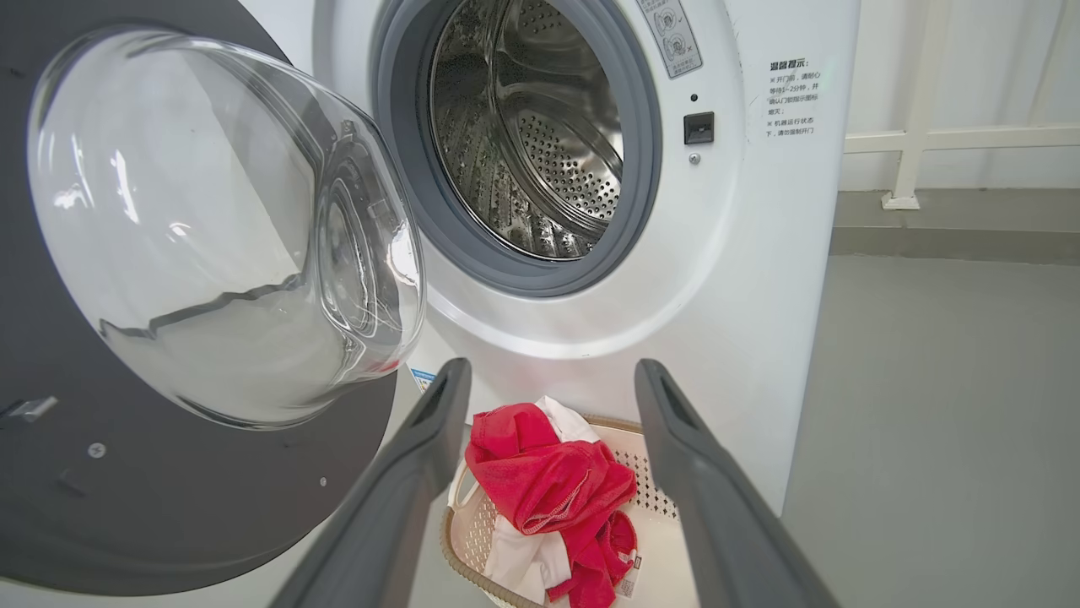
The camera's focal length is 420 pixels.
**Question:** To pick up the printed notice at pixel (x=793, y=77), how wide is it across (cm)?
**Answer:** 2.9 centimeters

